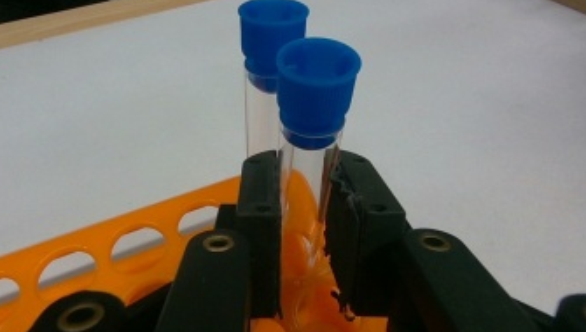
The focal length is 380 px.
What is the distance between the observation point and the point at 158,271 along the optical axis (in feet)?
0.322

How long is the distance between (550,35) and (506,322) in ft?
1.135

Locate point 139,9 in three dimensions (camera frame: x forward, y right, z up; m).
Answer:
(0.386, -0.160, 0.163)

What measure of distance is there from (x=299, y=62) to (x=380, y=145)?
168 millimetres

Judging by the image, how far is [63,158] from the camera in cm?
21.3

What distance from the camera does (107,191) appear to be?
0.648 feet

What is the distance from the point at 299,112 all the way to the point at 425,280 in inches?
1.37

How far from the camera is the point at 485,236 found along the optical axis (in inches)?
7.38

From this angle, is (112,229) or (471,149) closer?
(112,229)

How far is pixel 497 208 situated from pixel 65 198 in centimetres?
22.5

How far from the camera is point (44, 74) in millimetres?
270

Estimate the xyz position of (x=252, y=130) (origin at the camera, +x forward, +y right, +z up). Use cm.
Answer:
(9.6, -1.0, 0.9)

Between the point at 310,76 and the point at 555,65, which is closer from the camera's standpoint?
the point at 310,76

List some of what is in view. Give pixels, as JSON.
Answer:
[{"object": "blue cap", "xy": [317, 74]}]

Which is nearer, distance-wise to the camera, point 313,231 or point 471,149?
point 313,231

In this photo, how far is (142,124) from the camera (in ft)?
0.771

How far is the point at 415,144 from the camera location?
231 mm

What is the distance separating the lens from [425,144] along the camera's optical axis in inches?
9.09
